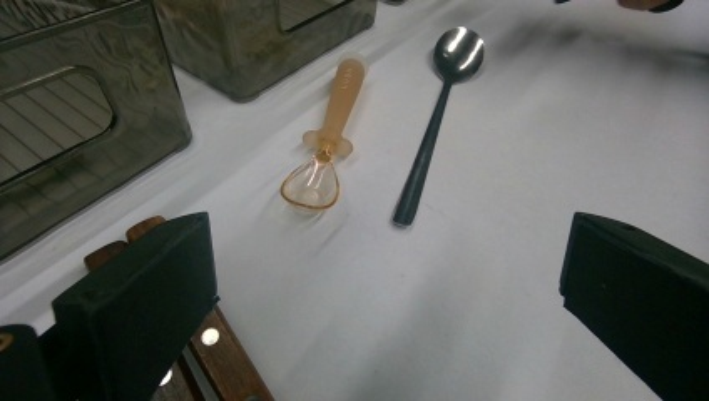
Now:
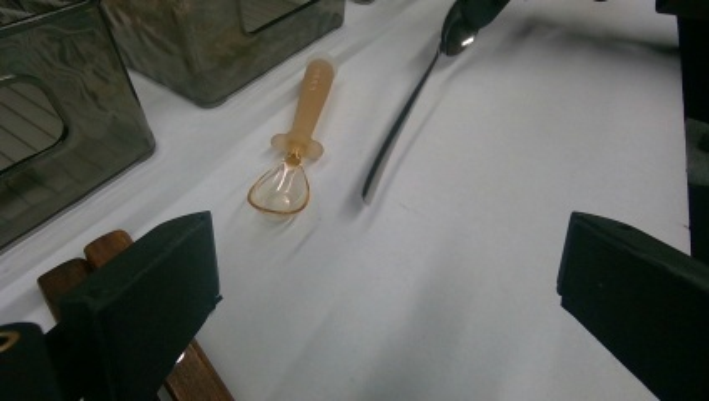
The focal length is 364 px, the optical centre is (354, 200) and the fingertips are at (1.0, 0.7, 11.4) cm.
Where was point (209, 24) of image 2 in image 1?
[249, 22]
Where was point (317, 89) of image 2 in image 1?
[348, 88]
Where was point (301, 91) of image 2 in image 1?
[333, 89]
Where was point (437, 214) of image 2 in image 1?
[462, 216]
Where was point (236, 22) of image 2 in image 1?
[273, 21]
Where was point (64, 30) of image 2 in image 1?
[119, 26]
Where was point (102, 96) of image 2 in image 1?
[146, 88]
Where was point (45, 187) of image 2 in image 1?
[91, 173]
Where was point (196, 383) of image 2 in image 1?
[229, 364]
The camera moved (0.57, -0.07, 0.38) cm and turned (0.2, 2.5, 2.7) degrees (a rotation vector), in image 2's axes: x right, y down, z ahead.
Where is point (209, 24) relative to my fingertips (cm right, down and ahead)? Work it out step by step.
Match in image 1: (249, 22)
Lens distortion: small
With the camera's turn undone = (249, 22) rotated by (-0.2, -2.5, -2.7) degrees = (223, 27)
Disparity in x = 223 - 209 = 14 px
Pixels from centre = 223 - 354 = -131 px
Depth = (focal length × move right - pixels from centre × move ahead) / disparity = (364 × 0.57 - (-131) × 0.38) / 14 = (207.48 - (-49.78)) / 14 = 257.26 / 14 = 18.4 cm
Right of the camera = (x - centre x) × depth / focal length = (209 - 354) × 18.4 / 364 = -7.3 cm
Down from the camera = (y - centre y) × depth / focal length = (24 - 200) × 18.4 / 364 = -8.9 cm
From the fingertips = (right, down, depth) - fingertips = (-7.3, -8.9, 18.4) - (1.0, 0.7, 11.4) = (-8.3, -9.6, 7.0) cm
Between the fingers? no
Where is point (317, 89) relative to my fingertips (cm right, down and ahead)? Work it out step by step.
Match in image 1: (348, 88)
Lens distortion: small
With the camera's turn undone = (348, 88) rotated by (-0.2, -2.5, -2.7) degrees = (327, 90)
Disparity in x = 327 - 317 = 10 px
Pixels from centre = 327 - 354 = -27 px
Depth = (focal length × move right - pixels from centre × move ahead) / disparity = (364 × 0.57 - (-27) × 0.38) / 10 = (207.48 - (-10.26)) / 10 = 217.74 / 10 = 21.8 cm
Right of the camera = (x - centre x) × depth / focal length = (317 - 354) × 21.8 / 364 = -2.2 cm
Down from the camera = (y - centre y) × depth / focal length = (89 - 200) × 21.8 / 364 = -6.6 cm
From the fingertips = (right, down, depth) - fingertips = (-2.2, -6.6, 21.8) - (1.0, 0.7, 11.4) = (-3.2, -7.3, 10.4) cm
Between the fingers? no
